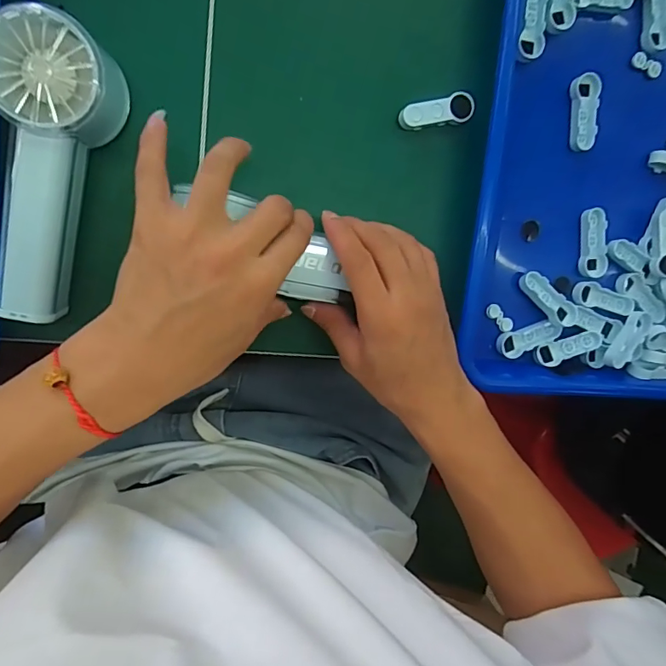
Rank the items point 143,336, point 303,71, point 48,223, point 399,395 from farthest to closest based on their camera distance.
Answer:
1. point 303,71
2. point 399,395
3. point 48,223
4. point 143,336

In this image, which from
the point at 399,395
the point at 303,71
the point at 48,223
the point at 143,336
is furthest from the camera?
the point at 303,71

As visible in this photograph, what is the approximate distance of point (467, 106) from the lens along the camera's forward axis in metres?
0.320

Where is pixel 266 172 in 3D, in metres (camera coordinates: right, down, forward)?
(-0.048, -0.116, 0.348)

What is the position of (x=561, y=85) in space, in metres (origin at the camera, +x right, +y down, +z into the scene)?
(0.160, -0.174, 0.337)

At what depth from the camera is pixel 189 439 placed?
1.256 ft

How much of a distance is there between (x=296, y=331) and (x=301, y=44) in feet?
0.646

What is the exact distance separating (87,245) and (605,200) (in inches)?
14.12

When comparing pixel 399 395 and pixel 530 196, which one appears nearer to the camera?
pixel 399 395

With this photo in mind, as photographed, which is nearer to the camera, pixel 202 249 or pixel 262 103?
pixel 202 249

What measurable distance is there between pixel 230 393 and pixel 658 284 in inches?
13.76

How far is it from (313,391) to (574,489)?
0.527 meters

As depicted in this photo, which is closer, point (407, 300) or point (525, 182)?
point (407, 300)

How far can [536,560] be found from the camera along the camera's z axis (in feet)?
0.962

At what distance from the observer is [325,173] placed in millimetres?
354

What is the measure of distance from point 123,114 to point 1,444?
0.189 metres

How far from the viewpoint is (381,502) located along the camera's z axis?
1.365ft

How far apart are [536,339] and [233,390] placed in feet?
0.813

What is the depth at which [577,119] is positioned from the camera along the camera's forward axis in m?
0.338

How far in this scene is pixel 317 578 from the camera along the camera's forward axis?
236 millimetres

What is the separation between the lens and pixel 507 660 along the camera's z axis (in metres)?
0.232

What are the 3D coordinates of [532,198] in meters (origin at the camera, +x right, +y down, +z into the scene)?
(0.146, -0.098, 0.350)

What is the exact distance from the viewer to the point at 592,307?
361mm
